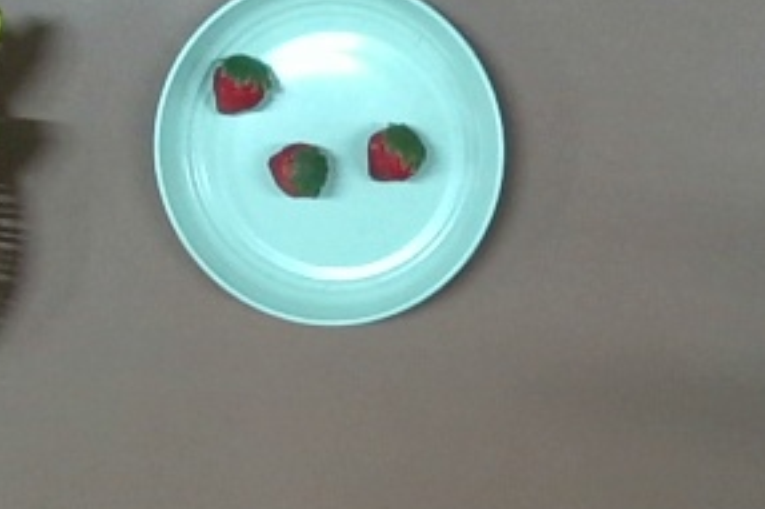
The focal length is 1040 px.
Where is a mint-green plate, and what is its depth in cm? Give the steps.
Location: (361, 54)
Endpoints: (155, 149), (502, 149)
Size in pixels = 502 - 155 = 347 px
Physical size ≈ 19.7 cm
Depth = focal length · physical size / size in pixels = 1040 · 19.7 / 347 = 59.0 cm
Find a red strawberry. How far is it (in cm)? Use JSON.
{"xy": [395, 147], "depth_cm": 56.8}
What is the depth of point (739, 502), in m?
0.631
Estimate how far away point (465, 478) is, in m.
0.641
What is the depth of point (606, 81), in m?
0.587
